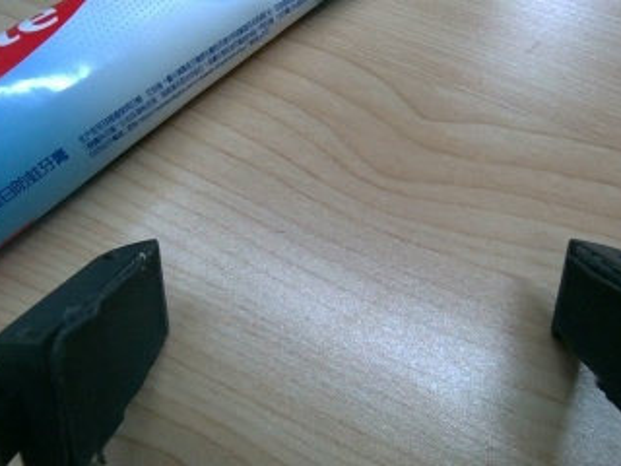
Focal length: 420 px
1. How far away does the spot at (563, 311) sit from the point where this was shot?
8.2 centimeters
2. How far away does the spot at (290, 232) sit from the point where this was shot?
11.2 centimeters
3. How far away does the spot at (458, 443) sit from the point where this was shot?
8.8 centimeters
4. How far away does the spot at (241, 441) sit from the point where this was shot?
9.0 centimeters
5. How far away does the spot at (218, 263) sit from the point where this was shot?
10.9 centimeters
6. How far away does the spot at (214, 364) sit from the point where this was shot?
9.7 centimeters
